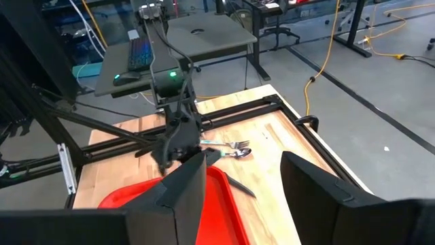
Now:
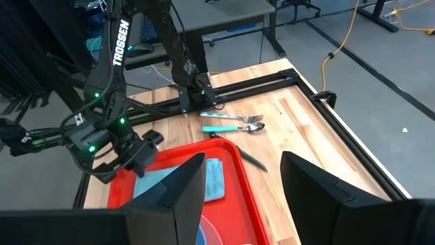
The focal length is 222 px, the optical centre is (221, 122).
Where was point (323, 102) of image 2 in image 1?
[306, 126]
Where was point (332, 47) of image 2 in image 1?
[313, 72]
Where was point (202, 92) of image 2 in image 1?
[189, 120]
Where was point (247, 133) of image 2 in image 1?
[234, 159]
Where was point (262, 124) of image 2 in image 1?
[249, 150]
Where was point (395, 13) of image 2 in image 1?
[367, 40]
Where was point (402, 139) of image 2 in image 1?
[383, 157]
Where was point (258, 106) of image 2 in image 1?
[244, 132]
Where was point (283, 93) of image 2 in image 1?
[268, 118]
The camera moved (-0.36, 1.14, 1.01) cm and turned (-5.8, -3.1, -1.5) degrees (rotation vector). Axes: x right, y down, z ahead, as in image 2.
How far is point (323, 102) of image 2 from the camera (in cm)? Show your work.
Same point in image 1: (306, 126)
Lens distortion: small
Without the rotation = (306, 126) rotated by (5.8, 3.1, 1.5) degrees = (321, 106)
Parallax in y = 106 - 102 = 4 px, too small to triangulate
Depth ≈ 70.3 cm
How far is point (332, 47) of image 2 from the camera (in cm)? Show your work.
Same point in image 1: (313, 72)
Lens distortion: small
Without the rotation = (313, 72) rotated by (5.8, 3.1, 1.5) degrees = (332, 49)
Parallax in y = 49 - 47 = 2 px, too small to triangulate
Depth ≈ 248.4 cm
